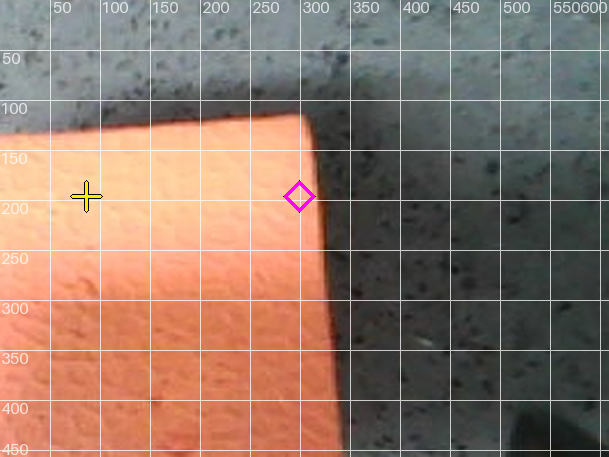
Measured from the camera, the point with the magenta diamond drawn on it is 170 mm away.
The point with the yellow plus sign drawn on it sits 167 mm from the camera.
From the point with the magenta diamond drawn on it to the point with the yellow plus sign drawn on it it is 32 mm.
